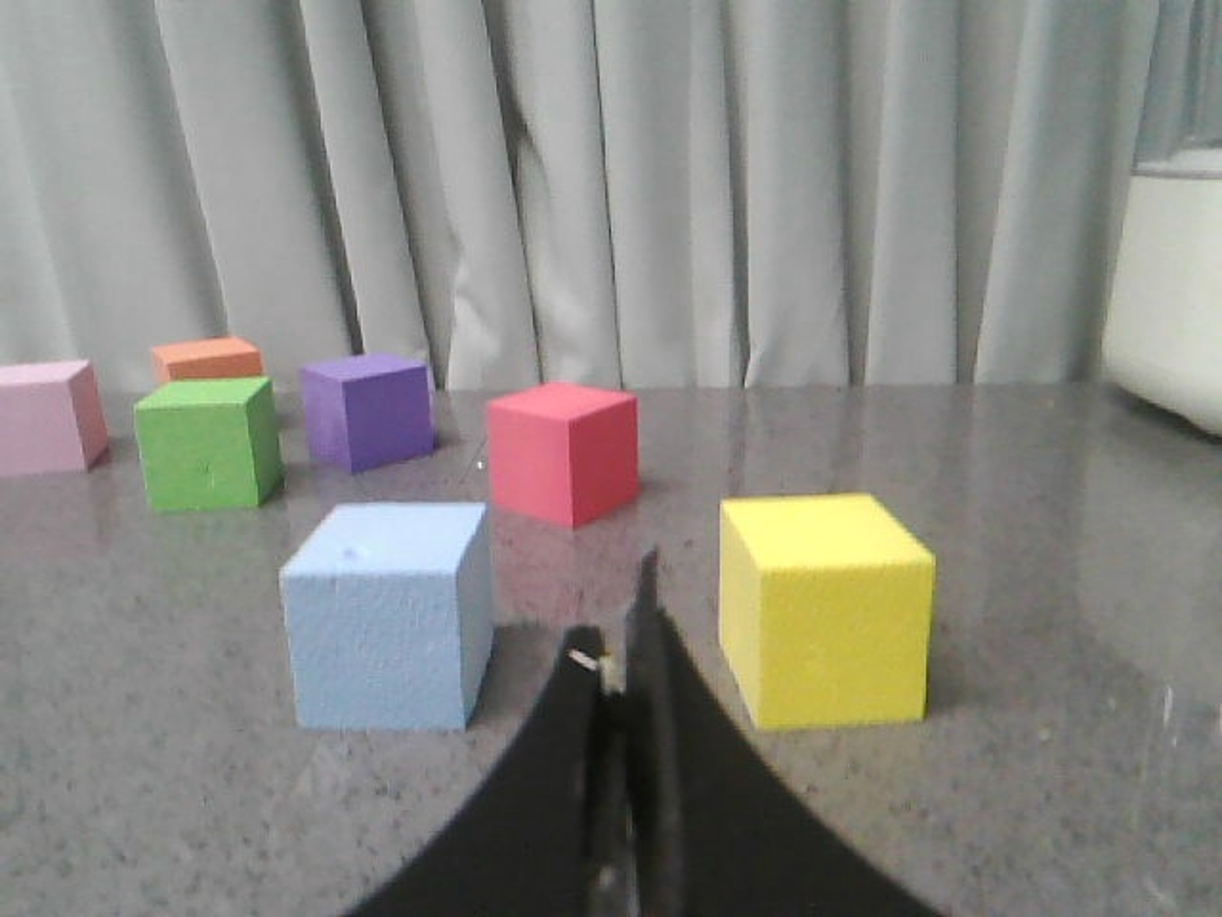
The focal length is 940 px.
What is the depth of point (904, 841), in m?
0.272
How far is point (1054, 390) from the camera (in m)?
0.745
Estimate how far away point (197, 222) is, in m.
0.786
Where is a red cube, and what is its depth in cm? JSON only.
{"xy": [562, 440], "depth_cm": 48.6}
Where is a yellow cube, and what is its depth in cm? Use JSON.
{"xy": [825, 621], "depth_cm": 31.5}
